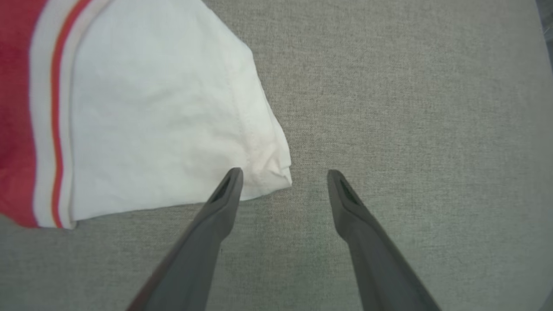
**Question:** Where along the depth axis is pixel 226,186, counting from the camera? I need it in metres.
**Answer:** 0.089 metres

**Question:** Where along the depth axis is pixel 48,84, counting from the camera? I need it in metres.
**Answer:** 0.100 metres

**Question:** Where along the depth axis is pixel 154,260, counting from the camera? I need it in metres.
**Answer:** 0.110 metres

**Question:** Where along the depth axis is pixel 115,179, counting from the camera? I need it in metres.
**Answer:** 0.105 metres

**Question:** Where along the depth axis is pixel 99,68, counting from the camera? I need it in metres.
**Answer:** 0.103 metres

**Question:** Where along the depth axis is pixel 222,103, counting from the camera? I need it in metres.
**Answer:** 0.111 metres

